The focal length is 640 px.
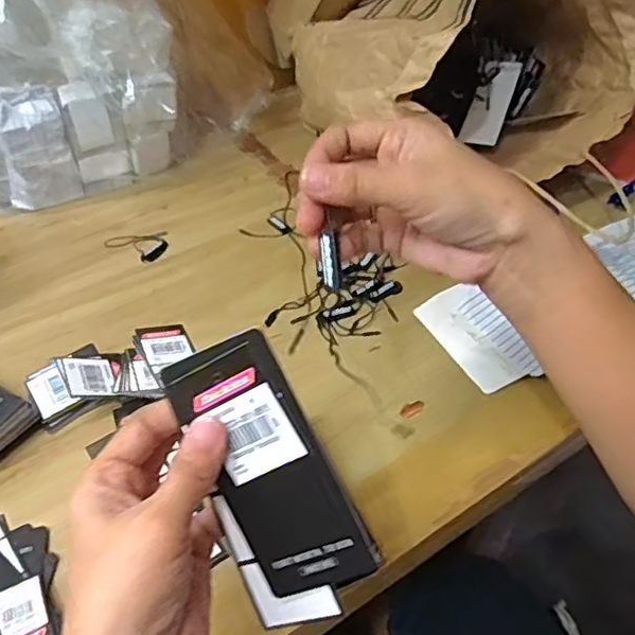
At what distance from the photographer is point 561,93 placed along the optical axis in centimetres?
66.4

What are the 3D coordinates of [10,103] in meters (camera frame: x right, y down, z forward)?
(-0.287, -0.200, 0.594)

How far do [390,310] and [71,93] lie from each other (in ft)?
1.278

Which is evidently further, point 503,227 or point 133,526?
point 503,227

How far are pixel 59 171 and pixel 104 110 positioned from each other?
3.00 inches

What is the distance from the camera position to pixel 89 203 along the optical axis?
67.3cm

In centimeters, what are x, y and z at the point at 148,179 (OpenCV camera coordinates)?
(-18.3, -15.0, 69.2)

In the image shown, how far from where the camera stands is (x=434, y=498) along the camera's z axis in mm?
376

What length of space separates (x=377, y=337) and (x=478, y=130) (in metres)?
0.285

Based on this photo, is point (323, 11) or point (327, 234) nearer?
point (327, 234)

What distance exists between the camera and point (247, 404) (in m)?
0.252

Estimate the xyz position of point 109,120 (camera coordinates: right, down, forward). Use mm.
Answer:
(-208, -197, 638)

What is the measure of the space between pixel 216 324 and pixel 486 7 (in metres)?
0.492

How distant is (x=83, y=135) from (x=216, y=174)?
0.138 metres

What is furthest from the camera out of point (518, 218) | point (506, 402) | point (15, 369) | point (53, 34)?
point (53, 34)

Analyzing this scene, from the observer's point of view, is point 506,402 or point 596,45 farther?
point 596,45

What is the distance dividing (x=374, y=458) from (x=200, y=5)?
1.684 feet

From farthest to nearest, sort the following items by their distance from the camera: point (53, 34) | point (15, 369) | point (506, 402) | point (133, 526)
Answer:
point (53, 34) → point (15, 369) → point (506, 402) → point (133, 526)

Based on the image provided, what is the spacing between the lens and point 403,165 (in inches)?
10.81

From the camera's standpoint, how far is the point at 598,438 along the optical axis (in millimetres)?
299

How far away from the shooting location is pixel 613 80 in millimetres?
601

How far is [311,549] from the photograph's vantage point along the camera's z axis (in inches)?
10.27

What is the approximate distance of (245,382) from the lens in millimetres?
250
